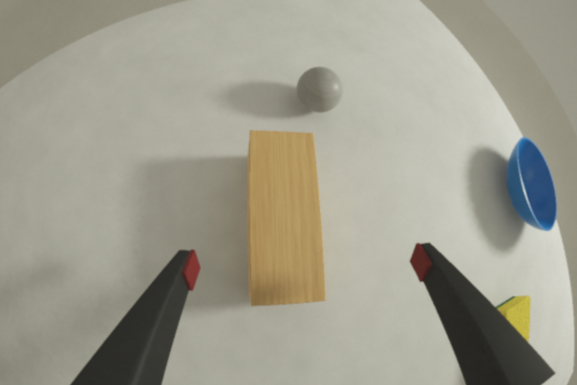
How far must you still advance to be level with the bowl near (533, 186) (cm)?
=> Only counting the approach direction, the bowl near (533, 186) is forward of the fingertip plane by 12.7cm.
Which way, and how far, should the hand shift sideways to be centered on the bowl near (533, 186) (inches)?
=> The left/right gap between the gripper fingers and the bowl near (533, 186) measures 14.0in right.
